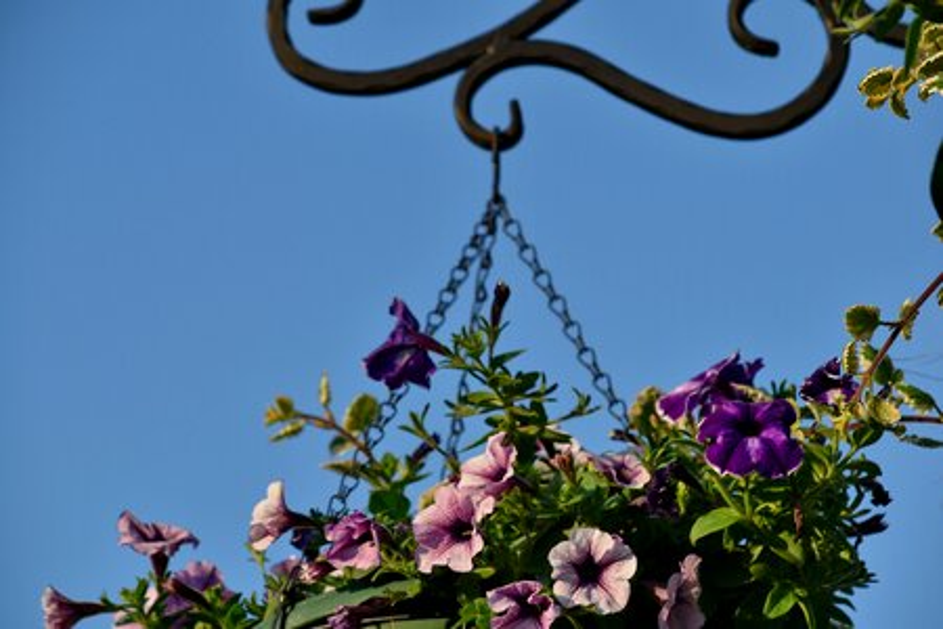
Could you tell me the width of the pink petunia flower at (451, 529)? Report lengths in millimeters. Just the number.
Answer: 54
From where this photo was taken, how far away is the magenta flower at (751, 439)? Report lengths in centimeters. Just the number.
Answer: 136.9
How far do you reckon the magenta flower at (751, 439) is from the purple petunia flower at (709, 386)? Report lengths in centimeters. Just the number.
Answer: 8.8
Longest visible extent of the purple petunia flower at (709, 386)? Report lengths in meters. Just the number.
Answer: 0.069
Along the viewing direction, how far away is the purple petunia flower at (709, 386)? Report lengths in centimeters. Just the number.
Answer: 145.1
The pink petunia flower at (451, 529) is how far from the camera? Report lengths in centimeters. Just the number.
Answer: 145.5
